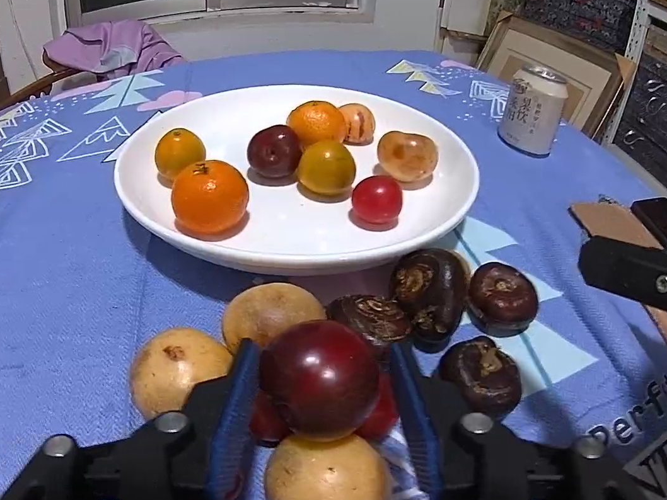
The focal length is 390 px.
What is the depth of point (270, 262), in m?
0.172
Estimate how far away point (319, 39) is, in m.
1.279
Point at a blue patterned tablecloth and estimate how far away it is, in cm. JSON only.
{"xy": [33, 306], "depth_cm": 18.3}
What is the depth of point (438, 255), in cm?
18.3
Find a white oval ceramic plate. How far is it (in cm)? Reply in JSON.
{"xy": [430, 237], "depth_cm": 19.1}
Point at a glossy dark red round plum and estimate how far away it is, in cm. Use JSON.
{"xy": [320, 378], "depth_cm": 10.8}
